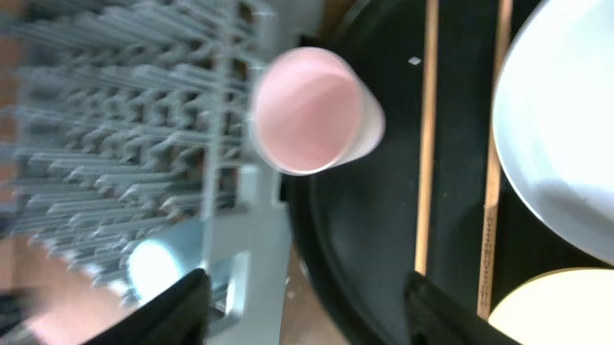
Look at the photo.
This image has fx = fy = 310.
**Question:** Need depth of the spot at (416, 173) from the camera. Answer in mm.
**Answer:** I'd say 237 millimeters.

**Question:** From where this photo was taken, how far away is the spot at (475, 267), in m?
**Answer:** I'd say 0.218 meters.

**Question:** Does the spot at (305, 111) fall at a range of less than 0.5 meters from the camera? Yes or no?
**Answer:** yes

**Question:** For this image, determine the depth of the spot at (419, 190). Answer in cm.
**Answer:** Around 23.6 centimeters.

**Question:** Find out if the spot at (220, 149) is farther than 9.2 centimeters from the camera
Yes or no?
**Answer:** yes

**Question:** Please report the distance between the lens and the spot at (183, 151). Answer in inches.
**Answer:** Depth: 13.7 inches.

